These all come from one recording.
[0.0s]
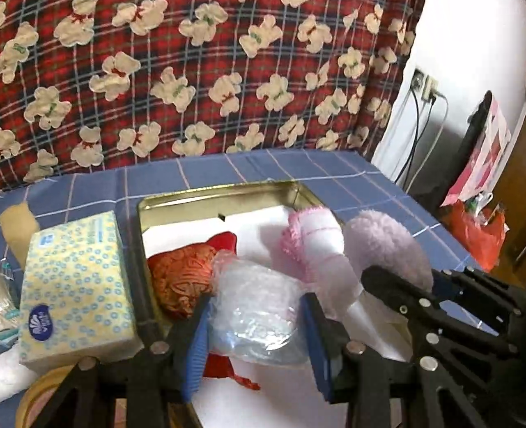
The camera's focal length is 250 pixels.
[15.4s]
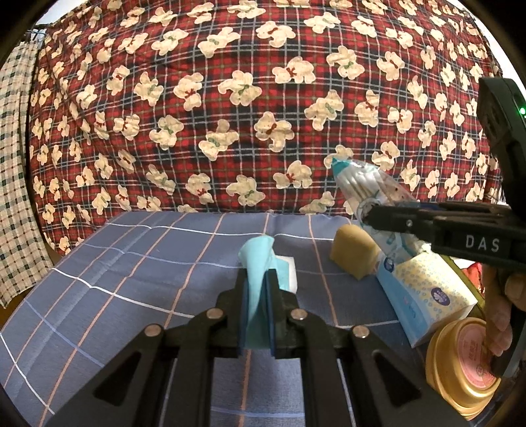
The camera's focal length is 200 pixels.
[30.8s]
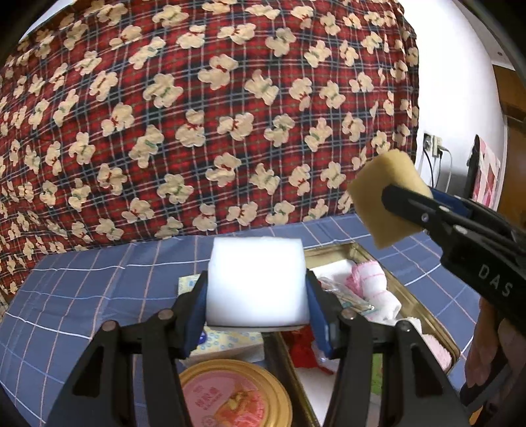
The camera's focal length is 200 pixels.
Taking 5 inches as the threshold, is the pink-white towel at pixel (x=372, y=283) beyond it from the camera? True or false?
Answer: true
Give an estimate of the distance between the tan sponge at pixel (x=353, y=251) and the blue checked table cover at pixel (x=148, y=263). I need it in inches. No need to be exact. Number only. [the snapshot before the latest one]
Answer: 12
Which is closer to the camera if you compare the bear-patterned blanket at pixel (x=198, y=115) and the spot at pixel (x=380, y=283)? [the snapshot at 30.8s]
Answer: spot at pixel (x=380, y=283)
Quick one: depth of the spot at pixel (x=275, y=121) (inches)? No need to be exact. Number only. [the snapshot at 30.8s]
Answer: 15
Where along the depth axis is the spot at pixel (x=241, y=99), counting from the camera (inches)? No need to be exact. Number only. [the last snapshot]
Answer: 14
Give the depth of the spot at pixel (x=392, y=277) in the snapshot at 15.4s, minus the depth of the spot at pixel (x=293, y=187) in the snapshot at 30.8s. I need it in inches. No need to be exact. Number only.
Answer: -11
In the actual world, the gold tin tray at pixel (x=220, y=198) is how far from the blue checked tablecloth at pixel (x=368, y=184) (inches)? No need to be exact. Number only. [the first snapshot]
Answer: 13
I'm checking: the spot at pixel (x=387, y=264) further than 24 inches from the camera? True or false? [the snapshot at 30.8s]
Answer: false
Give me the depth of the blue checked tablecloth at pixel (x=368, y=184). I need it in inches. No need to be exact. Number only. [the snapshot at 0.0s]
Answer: 19
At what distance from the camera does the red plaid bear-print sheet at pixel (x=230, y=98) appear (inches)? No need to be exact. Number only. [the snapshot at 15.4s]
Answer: 12
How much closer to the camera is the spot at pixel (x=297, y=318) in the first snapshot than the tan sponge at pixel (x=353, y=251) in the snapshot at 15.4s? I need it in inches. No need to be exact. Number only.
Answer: 6
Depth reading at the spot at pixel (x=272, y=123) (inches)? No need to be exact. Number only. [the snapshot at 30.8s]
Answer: 15
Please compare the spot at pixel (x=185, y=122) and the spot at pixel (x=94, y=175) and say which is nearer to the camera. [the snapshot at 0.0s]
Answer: spot at pixel (x=94, y=175)
